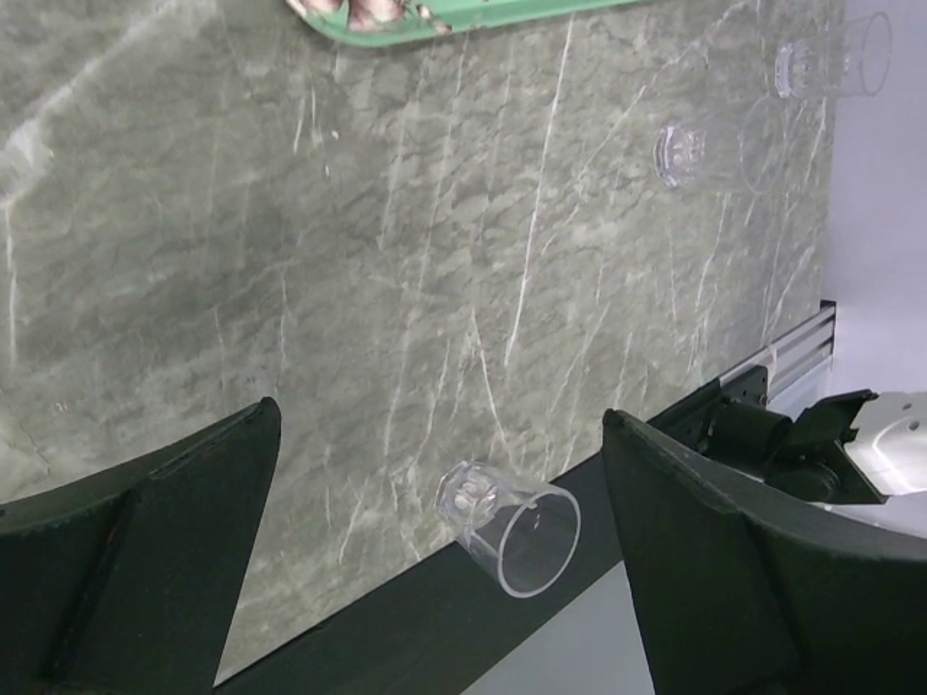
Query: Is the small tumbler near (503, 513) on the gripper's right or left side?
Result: right
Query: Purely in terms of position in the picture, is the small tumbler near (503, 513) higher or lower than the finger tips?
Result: lower
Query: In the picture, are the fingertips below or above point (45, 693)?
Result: above
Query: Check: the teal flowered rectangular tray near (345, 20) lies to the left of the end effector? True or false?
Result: true
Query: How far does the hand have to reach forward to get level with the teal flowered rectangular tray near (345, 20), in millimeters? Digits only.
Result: 199
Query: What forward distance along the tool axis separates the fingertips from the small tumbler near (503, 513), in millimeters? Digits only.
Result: 52
